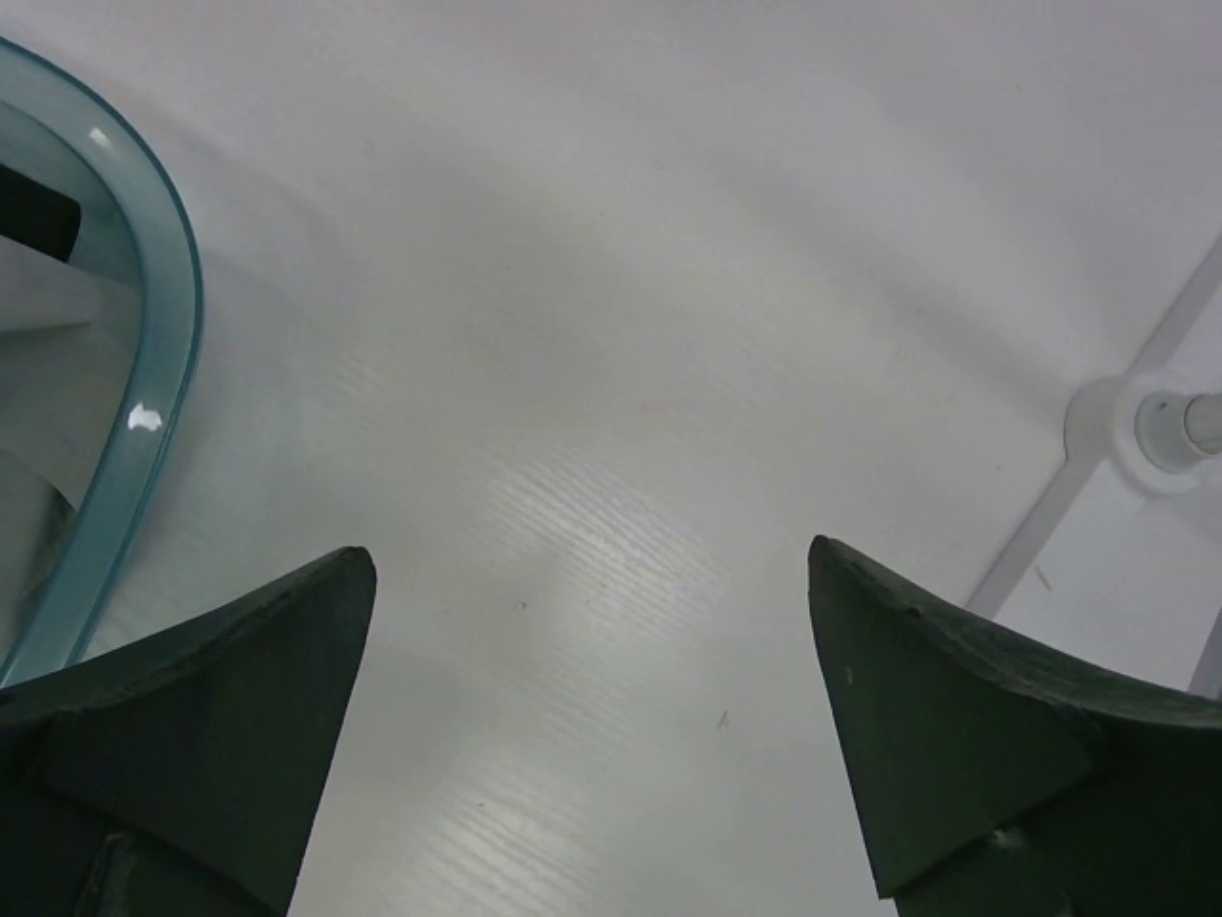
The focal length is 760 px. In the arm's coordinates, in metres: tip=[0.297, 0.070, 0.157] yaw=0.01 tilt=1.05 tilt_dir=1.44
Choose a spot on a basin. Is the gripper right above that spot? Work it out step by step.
Basin: at (168, 365)
Where the gripper would land: (517, 572)
Error right in the image ≈ -0.096 m
Error up in the image ≈ 0.051 m
Image right, in the arm's axes = (cos(yaw), sin(yaw)) = (cos(0.01), sin(0.01)) = (1.000, 0.010)
Image up, in the arm's axes = (-sin(yaw), cos(yaw)) = (-0.010, 1.000)
Move = error right × image right + error up × image up = -0.096 × (1.000, 0.010) + 0.051 × (-0.010, 1.000) = (-0.097, 0.050) m
New position = tip + move = (0.297, 0.070) + (-0.097, 0.050) = (0.200, 0.120) m
Distance to move = √((-0.097)² + 0.050²) = 0.109 m
Lined up (within 0.02 m)? 0.109 ≥ 0.02, so no
